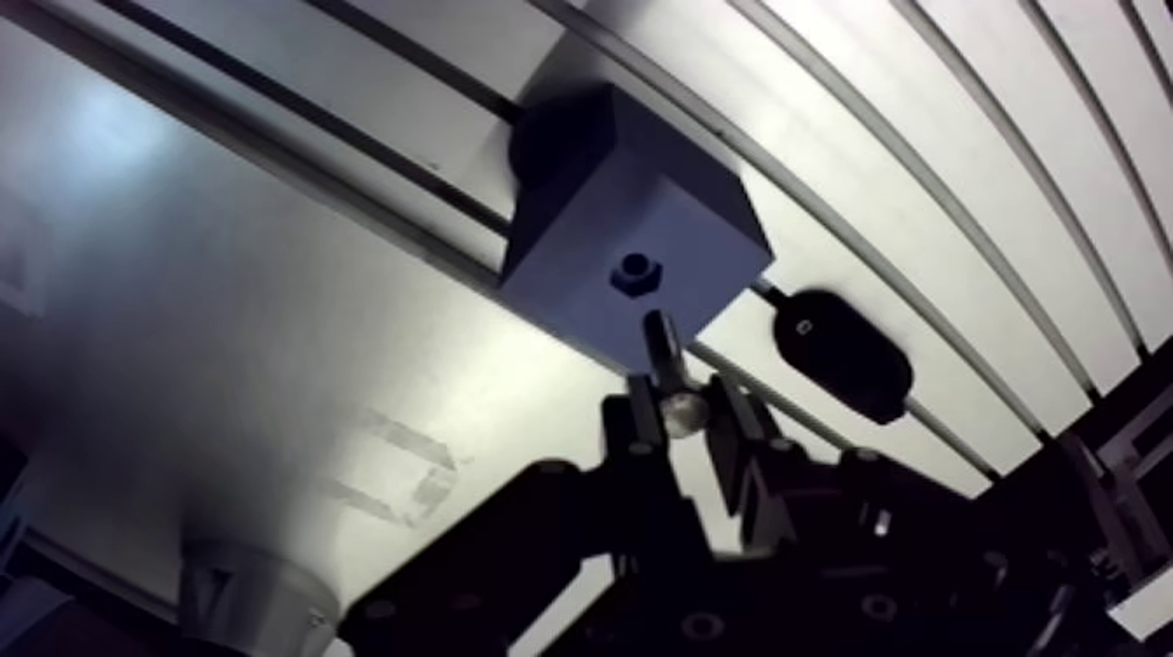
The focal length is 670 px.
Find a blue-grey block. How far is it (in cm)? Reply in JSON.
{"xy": [629, 194], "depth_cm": 22.4}
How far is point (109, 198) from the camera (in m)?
0.29
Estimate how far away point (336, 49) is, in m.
0.26
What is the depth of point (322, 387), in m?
0.37
